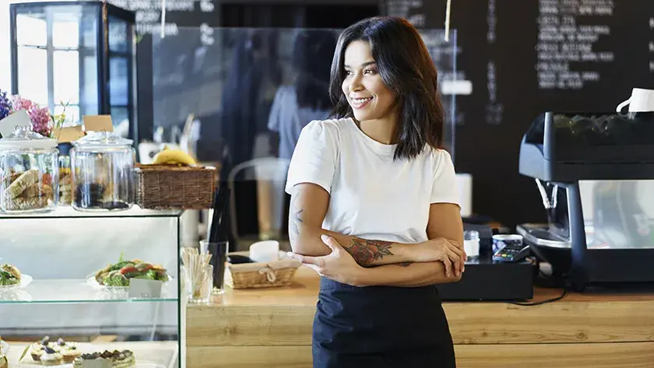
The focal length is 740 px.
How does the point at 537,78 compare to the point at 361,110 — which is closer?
the point at 361,110

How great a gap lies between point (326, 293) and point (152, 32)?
149 inches

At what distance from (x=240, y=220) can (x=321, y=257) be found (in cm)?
334

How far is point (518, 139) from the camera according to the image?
5199mm

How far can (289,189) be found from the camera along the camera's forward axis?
5.40 feet

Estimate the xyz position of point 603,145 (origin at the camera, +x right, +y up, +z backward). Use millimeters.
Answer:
(868, 122, -2320)

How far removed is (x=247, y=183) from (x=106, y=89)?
4.07 ft

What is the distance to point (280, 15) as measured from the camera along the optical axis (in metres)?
5.23

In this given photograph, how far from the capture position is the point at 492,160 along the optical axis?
206 inches

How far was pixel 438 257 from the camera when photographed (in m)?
1.62

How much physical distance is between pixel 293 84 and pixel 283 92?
0.08 m

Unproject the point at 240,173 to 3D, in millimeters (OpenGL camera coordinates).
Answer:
(-513, 60, -4410)

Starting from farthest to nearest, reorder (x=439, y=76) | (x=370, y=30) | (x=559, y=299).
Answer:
(x=439, y=76)
(x=559, y=299)
(x=370, y=30)

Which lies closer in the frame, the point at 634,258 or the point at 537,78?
the point at 634,258

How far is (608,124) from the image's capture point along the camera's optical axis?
2.34 metres

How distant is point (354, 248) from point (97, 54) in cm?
250

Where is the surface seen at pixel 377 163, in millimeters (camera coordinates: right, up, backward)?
(111, 45, -1640)

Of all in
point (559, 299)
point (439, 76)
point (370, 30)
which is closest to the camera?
point (370, 30)

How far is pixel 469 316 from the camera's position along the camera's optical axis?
2.19 m

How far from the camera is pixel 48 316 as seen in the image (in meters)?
1.98

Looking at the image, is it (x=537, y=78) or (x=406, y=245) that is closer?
(x=406, y=245)

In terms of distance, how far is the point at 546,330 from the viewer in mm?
2203

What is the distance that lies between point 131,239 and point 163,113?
2.56 metres
